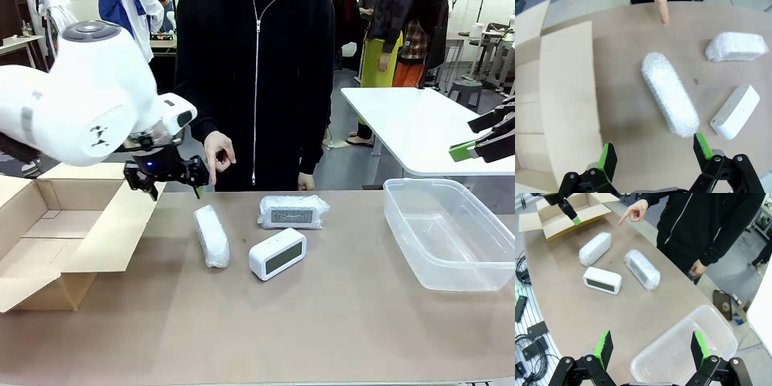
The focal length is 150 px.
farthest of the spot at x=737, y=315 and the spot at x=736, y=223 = The spot at x=737, y=315.
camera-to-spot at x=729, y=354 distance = 41 centimetres.
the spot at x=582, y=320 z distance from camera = 48 centimetres.
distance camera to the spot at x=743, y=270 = 213 centimetres.
